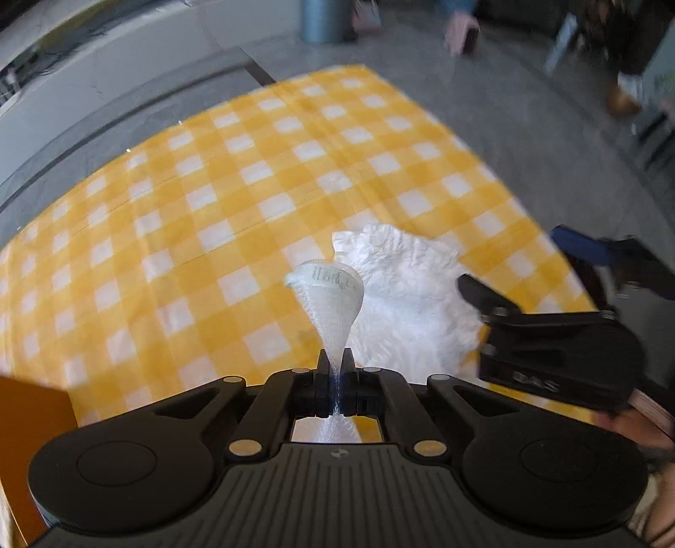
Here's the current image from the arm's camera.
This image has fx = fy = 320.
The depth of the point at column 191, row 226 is 27.1 cm.
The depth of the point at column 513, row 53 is 142.7 cm.
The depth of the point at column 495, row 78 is 119.5 cm.
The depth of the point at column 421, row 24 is 141.3 cm.
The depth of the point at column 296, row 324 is 24.4 cm.
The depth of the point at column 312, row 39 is 115.8 cm.
